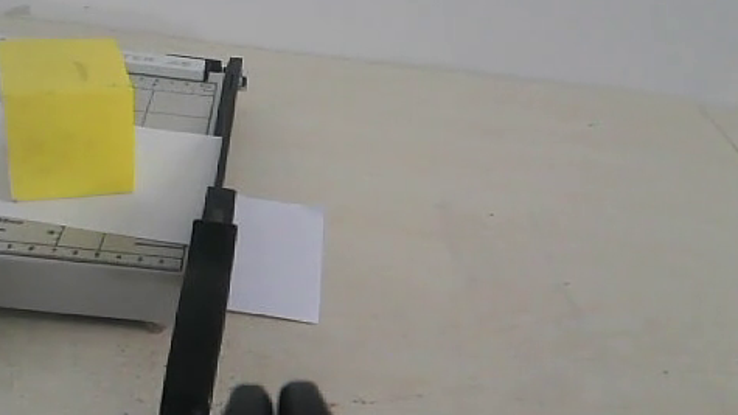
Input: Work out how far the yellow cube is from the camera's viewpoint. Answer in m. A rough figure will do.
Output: 0.35 metres
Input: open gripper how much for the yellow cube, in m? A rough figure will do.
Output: 0.06 metres
